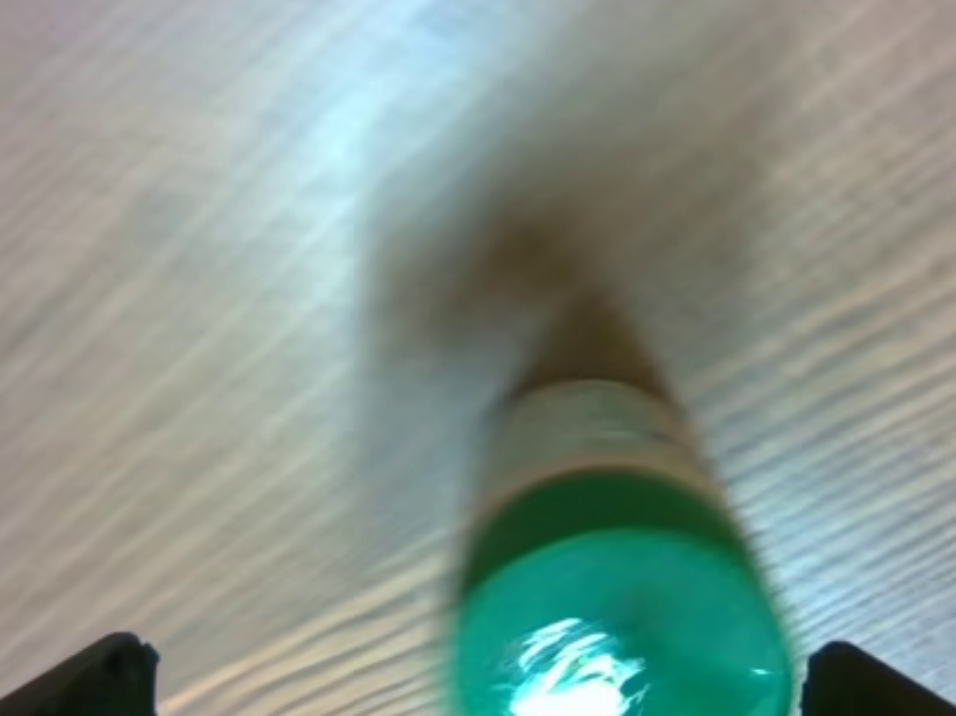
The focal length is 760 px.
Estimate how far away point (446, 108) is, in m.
0.18
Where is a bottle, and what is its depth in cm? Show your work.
Position in the image: (621, 651)
Edges: (460, 595), (768, 595)
Apparent size = 768 - 460 = 308 px
Actual size: about 5.3 cm
Depth = focal length * actual size / apparent size = 760 * 5.3 / 308 = 13.1 cm
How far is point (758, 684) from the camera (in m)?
0.13
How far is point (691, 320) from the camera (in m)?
0.20
